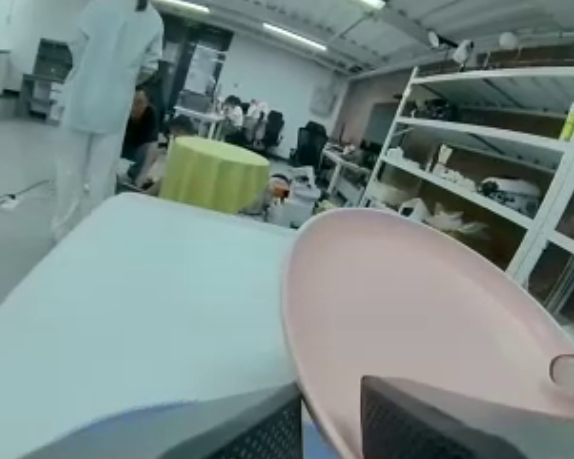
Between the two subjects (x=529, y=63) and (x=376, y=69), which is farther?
(x=376, y=69)

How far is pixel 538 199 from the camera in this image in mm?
1508

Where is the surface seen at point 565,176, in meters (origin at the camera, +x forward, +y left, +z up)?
(0.954, -1.275, 0.264)

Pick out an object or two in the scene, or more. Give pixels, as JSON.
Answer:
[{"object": "pink plate", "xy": [431, 324]}]

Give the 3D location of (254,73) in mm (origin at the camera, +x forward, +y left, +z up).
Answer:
(5804, 764, 3335)

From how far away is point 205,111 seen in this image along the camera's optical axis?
3.841m

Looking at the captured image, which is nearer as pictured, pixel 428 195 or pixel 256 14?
pixel 428 195

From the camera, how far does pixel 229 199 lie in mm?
1643

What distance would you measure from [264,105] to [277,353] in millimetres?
5736

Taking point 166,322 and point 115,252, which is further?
point 115,252

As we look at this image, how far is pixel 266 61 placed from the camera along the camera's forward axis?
5.724 meters

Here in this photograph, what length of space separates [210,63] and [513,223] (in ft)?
20.881

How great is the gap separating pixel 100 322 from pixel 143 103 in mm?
2595

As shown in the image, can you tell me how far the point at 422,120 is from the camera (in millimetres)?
2238

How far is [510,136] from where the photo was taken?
1.306 m

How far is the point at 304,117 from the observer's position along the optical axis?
6066mm

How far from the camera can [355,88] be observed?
226.77 inches

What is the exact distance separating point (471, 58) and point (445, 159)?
3.269 ft
